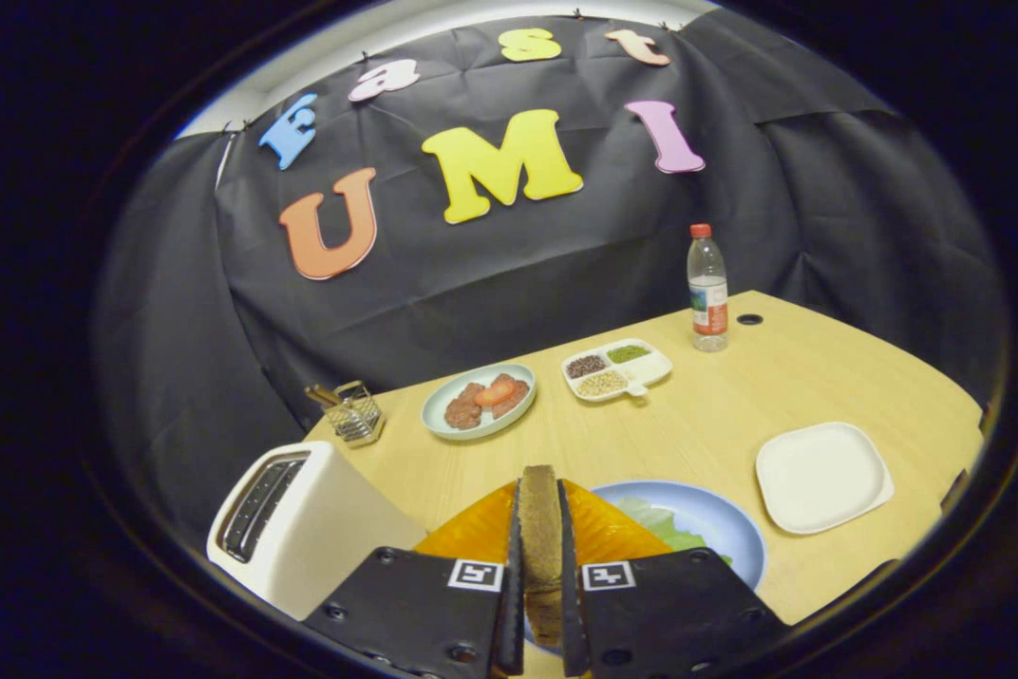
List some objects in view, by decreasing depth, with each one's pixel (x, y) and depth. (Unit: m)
- orange letter: [311, 258], 0.614 m
- yellow letter: [531, 143], 0.612 m
- white divided plate: [432, 411], 0.483 m
- cooked meat piece: [461, 412], 0.467 m
- white divided plate: [640, 372], 0.466 m
- metal wire basket: [358, 420], 0.446 m
- plastic bottle: [706, 279], 0.429 m
- green lettuce leaf: [660, 521], 0.200 m
- blue plate: [724, 526], 0.176 m

